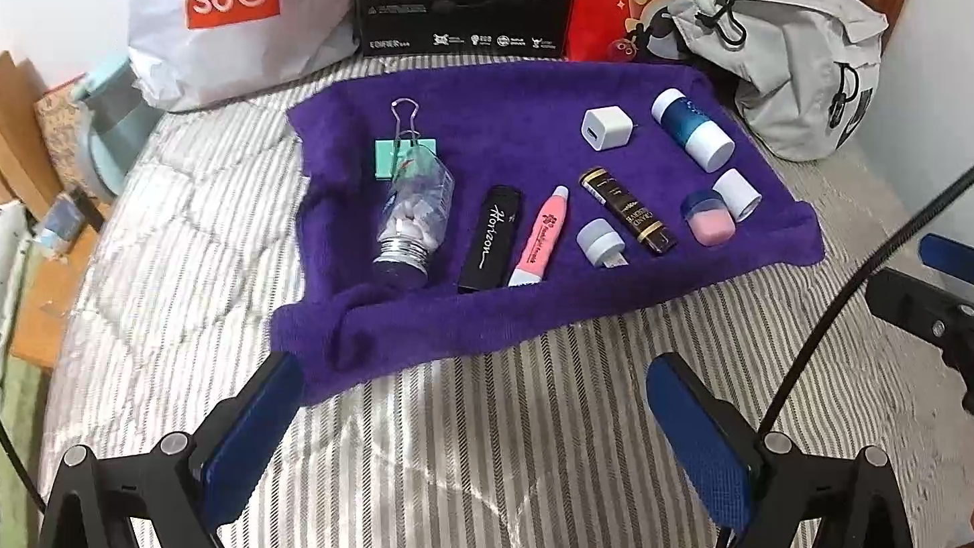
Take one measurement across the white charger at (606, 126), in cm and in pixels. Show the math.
Actual size ≈ 3.3 cm
Edges: (604, 107), (610, 149)
Size in pixels = √((610 - 604)² + (149 - 107)²) = 42 px
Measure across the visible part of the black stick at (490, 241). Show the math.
Actual size ≈ 2.4 cm
Edges: (474, 236), (513, 248)
Size in pixels = √((513 - 474)² + (248 - 236)²) = 41 px
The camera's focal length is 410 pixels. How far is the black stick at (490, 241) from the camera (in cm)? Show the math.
Distance = focal length · actual size / size in pixels = 410 · 2.4 / 41 = 24.0 cm
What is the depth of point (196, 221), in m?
0.26
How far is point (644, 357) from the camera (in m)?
0.21
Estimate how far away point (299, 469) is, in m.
0.17
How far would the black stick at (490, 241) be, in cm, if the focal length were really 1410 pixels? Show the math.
Distance = focal length · actual size / size in pixels = 1410 · 2.4 / 41 = 82.5 cm
